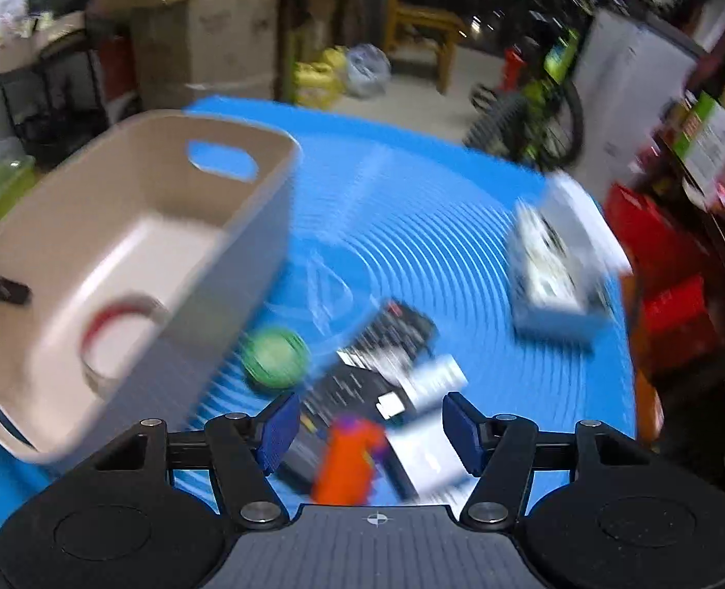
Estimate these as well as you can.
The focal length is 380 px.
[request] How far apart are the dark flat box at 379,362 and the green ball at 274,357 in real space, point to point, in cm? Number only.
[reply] 7.9
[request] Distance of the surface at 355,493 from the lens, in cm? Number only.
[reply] 21.3
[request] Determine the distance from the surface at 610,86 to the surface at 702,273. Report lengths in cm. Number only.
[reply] 82.8
